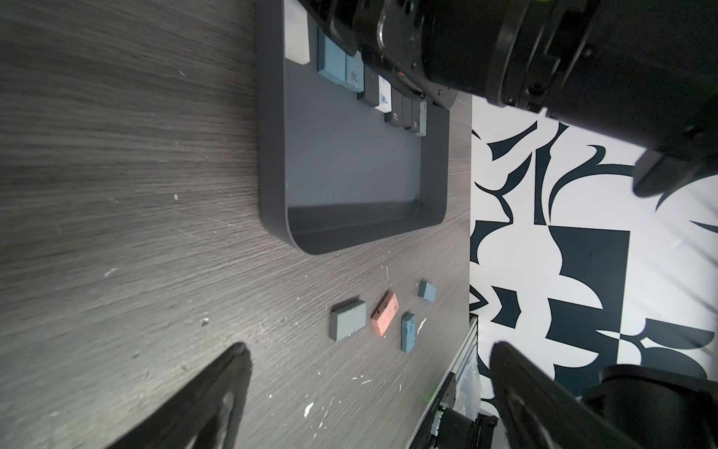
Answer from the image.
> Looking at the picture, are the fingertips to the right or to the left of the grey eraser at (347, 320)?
Right.
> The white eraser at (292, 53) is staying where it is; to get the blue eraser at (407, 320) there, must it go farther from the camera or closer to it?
Closer.
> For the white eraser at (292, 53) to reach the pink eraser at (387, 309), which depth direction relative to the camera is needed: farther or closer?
Farther.
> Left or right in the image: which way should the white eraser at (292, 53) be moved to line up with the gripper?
Right.
